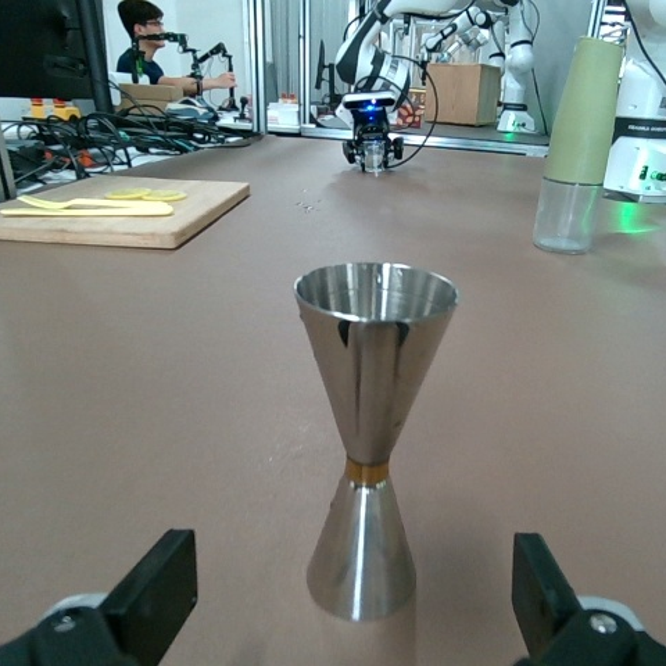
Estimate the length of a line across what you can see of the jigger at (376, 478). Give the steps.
Actual span ≈ 12.4 cm
Edge pixels: (376, 262), (376, 619)
Span in the image = 619 - 262 = 357 px
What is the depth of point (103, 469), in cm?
25.0
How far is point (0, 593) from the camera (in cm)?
18.7
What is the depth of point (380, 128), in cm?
115.6
